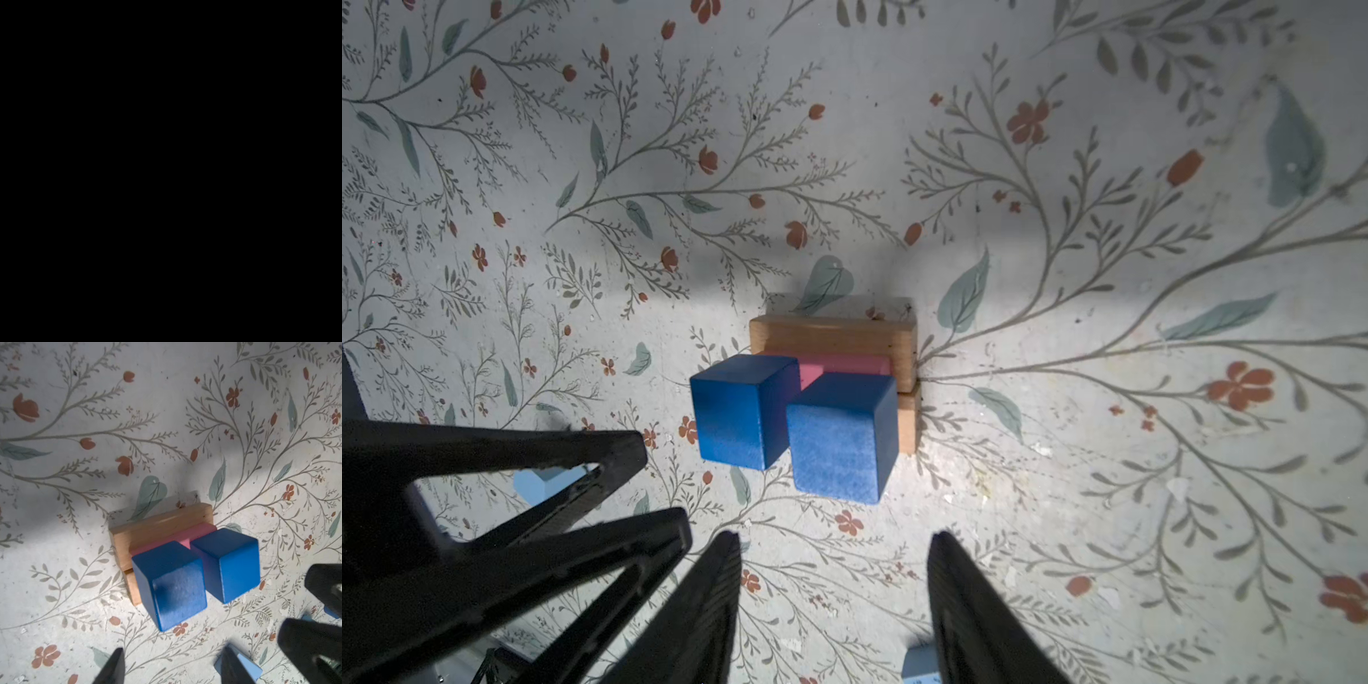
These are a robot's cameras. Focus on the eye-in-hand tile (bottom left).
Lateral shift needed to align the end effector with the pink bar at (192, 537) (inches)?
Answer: Right: 0.6in
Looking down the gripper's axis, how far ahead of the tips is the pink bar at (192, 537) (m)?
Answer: 0.066m
